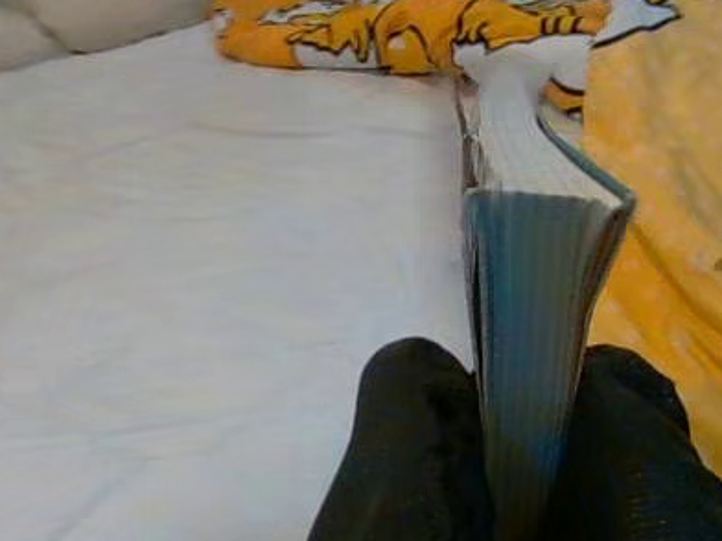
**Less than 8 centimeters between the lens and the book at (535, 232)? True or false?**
True

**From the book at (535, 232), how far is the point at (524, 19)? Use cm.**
Estimated: 69.0 centimeters.

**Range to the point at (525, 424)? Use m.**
Around 0.067 meters.

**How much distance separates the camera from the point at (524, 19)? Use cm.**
Around 69.8 centimeters.

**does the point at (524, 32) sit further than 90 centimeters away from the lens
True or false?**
False

